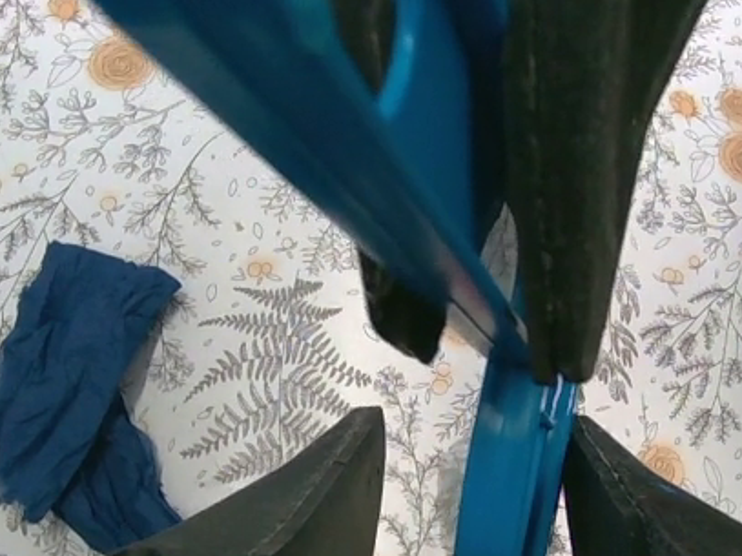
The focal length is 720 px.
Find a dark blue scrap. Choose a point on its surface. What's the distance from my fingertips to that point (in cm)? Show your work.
Where the fingertips would meet: at (471, 428), depth ≈ 14.9 cm
Dark blue scrap: at (73, 458), depth ≈ 34.1 cm
Forward = object depth - fingertip depth = 34.1 - 14.9 = 19.2 cm
Right of the fingertips ≈ -19.3 cm
Down from the fingertips ≈ 3.8 cm
Distance = sqrt(forward^2 + right^2 + down^2) = sqrt(19.2^2 + (-19.3)^2 + 3.8^2) = 27.5 cm
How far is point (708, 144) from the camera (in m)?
0.475
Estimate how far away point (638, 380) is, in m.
0.417
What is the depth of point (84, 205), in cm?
40.7
